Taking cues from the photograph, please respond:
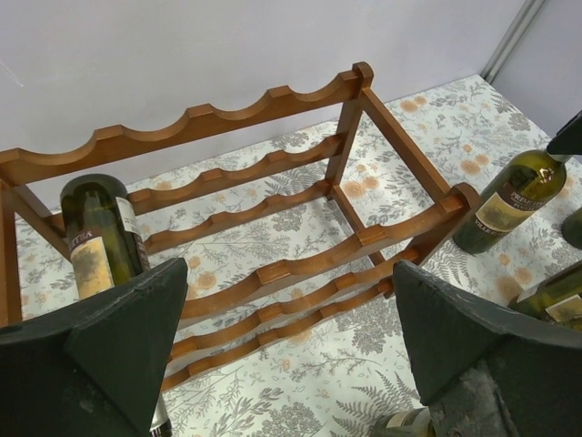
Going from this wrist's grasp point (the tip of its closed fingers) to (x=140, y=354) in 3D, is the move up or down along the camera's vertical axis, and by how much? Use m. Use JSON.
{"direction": "down", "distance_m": 0.020}

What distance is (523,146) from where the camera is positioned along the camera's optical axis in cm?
78.1

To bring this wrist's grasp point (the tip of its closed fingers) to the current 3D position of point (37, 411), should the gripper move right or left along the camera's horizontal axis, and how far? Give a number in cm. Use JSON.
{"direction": "left", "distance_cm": 4.6}

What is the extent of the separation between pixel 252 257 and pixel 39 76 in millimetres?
374

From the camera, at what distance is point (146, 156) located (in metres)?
0.612

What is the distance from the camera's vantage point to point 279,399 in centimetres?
48.0

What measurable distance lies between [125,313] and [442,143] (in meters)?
0.790

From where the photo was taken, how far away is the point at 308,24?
549mm

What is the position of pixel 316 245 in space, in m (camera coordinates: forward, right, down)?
(0.609, 0.041, 0.040)

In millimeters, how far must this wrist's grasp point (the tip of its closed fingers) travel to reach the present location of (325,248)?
462

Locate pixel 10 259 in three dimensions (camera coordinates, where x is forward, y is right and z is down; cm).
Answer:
(30.5, -24.5, 3.2)

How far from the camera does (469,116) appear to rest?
2.694ft

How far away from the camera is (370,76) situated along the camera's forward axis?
1.433 feet

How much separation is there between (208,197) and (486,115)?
0.666m

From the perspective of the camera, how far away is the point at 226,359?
0.483 m

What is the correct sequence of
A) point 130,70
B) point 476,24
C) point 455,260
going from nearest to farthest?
point 130,70 → point 455,260 → point 476,24

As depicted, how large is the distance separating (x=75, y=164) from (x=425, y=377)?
384 mm

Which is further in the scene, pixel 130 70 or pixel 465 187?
pixel 130 70

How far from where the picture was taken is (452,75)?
2.821ft

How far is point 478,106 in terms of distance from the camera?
842 mm

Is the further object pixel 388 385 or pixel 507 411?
pixel 388 385

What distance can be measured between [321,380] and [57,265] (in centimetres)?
44.3

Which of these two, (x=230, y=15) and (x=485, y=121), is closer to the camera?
(x=230, y=15)

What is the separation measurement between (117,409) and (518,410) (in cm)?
9.4

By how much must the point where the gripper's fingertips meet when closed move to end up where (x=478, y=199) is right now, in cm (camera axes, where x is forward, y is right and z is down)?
(19.3, 18.3, -4.1)

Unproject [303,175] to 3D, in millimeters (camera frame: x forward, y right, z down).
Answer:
(689, 21, -90)

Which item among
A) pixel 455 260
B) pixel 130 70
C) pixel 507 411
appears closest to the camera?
pixel 507 411
